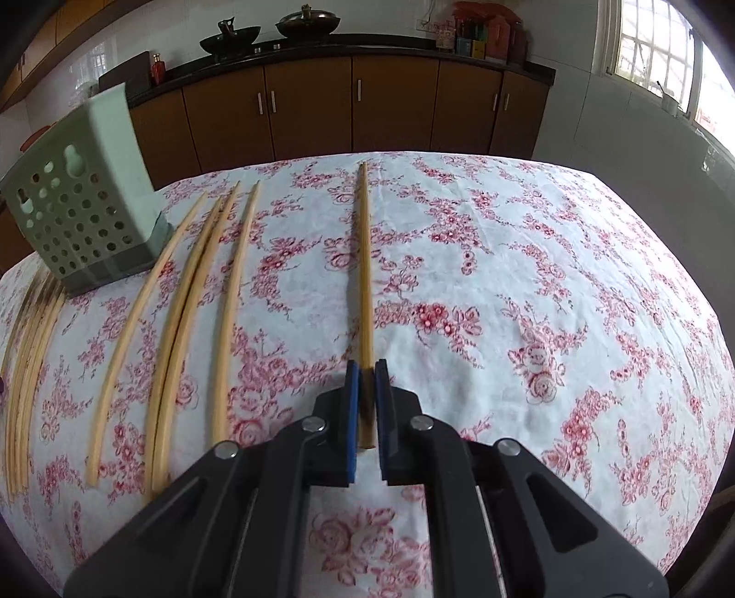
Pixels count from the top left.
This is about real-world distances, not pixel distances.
Operator: What's the as-the-crow-flies distance from point x=551, y=428 to point x=368, y=120? Roughly is fine.
Robot: 136 cm
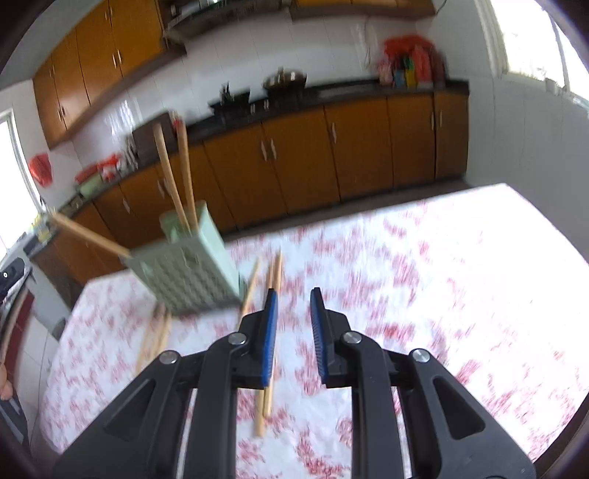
Operator: What's the as-the-crow-flies distance from point x=365, y=374 to point x=321, y=56? Roughly is fine.
Robot: 197 cm
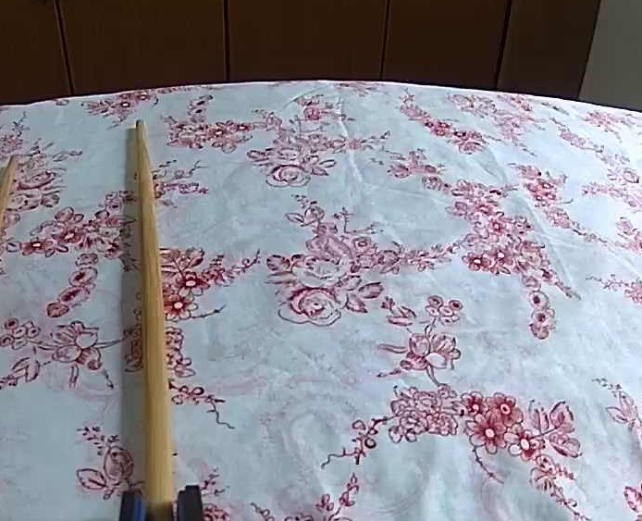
Operator: What's the as-the-crow-flies distance from point x=63, y=214 to point x=561, y=452? Roughly is fine.
Robot: 19 cm
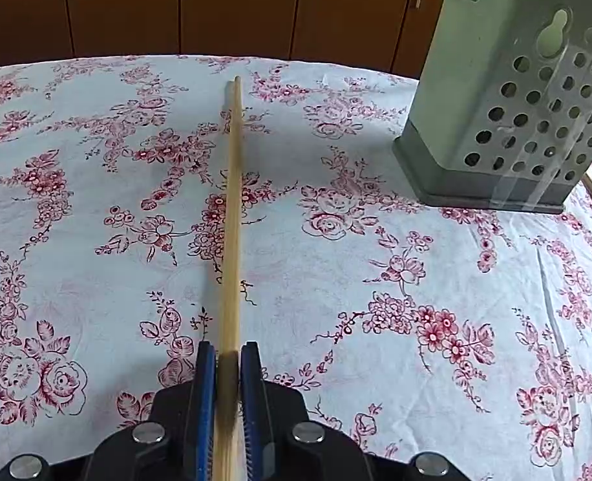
Operator: What's the as-the-crow-flies distance from point x=116, y=357 to point x=323, y=267? Roughly is fine.
Robot: 9 cm
